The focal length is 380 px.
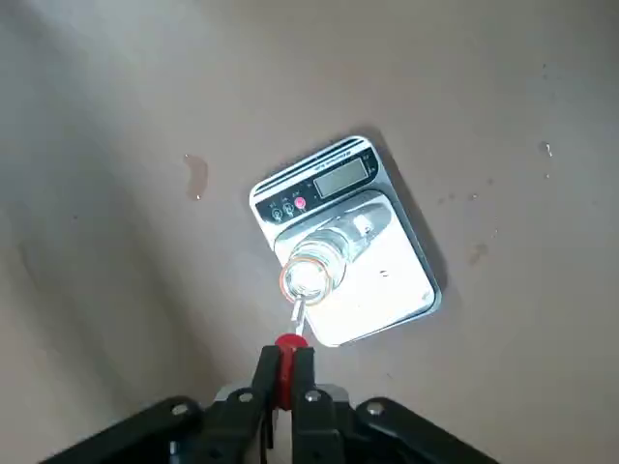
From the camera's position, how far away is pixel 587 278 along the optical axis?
0.378 metres

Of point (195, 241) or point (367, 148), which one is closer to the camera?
point (367, 148)

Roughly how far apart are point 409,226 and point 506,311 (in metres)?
0.145

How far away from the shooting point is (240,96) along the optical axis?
0.412 metres

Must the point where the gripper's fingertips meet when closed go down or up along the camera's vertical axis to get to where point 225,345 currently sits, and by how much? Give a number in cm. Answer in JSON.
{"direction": "down", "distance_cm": 9.0}

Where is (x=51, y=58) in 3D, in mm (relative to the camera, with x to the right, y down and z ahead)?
(-314, -213, 450)

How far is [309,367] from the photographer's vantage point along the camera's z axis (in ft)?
0.424

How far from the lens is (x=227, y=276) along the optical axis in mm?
461

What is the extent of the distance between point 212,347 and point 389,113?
1.177 feet

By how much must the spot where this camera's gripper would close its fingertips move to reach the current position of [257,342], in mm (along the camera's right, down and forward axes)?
(-58, 83, 316)

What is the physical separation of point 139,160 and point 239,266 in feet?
0.579

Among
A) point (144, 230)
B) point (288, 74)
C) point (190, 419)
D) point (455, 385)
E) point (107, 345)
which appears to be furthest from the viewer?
point (107, 345)

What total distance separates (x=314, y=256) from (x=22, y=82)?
1.480 ft

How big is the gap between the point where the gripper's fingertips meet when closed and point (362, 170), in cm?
26.1

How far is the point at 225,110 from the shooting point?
419 mm

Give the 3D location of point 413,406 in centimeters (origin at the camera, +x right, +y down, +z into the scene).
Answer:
(12.3, 20.8, 44.7)

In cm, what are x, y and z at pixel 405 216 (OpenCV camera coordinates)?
(9.7, -1.8, 38.2)

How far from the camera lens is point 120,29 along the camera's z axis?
425 millimetres

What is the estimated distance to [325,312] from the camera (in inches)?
16.11

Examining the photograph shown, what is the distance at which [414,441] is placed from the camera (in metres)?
0.088

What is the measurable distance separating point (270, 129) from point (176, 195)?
143mm

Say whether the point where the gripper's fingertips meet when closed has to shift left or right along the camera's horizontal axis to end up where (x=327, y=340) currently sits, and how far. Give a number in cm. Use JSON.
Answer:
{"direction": "right", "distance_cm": 2.7}

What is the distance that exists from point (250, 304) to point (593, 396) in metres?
0.394

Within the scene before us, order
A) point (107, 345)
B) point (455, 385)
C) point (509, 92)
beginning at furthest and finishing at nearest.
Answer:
point (107, 345) > point (455, 385) > point (509, 92)

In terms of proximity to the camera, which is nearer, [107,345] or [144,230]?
[144,230]

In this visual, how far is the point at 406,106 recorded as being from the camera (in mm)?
379

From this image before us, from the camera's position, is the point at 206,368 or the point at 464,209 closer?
the point at 464,209
